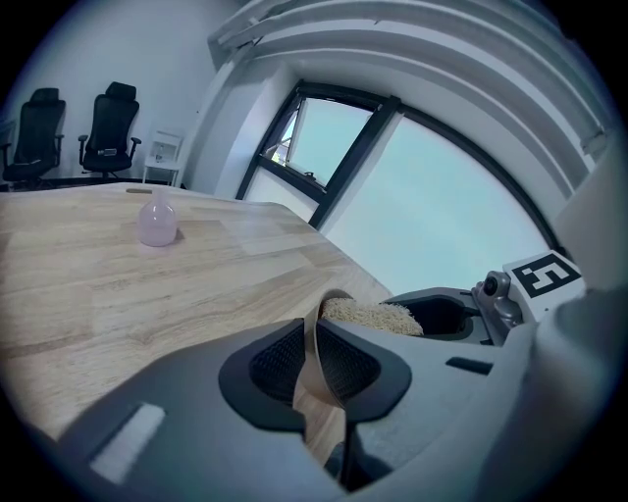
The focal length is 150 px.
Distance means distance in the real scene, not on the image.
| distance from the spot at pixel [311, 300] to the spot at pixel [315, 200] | 89 cm |
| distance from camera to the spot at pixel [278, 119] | 114 cm |
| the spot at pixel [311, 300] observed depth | 32 cm |
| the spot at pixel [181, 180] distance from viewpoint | 134 cm |
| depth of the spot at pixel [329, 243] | 73 cm |
